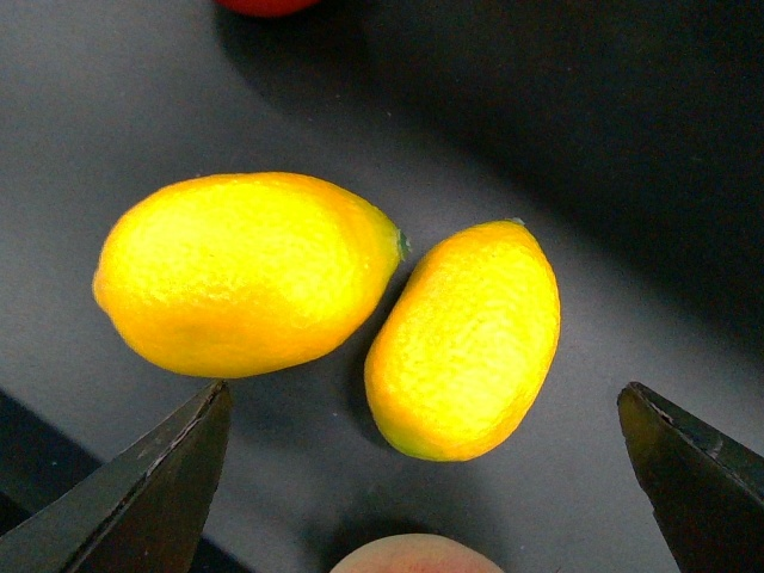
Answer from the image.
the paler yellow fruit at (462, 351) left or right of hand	Right.
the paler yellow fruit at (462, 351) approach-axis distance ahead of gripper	26 millimeters.
